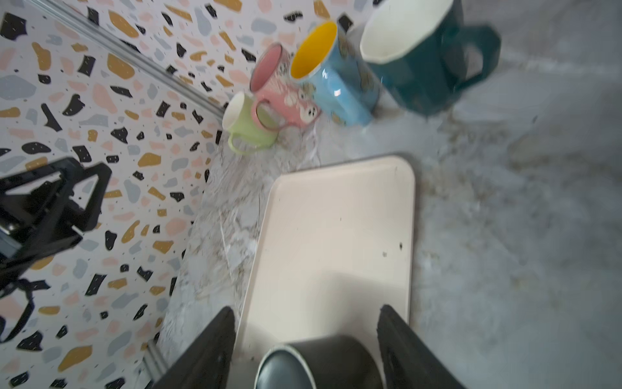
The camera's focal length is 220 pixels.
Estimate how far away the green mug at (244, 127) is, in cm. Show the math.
Actual size ≈ 11.8 cm
Edge pixels: (226, 109), (266, 148)
Size in pixels = sqrt((266 - 226)^2 + (148 - 109)^2) = 56 px
Depth = focal length * actual size / size in pixels = 220 * 11.8 / 56 = 46.4 cm
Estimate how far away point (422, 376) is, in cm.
6.0
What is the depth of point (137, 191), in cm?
65.1
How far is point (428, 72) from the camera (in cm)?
20.0
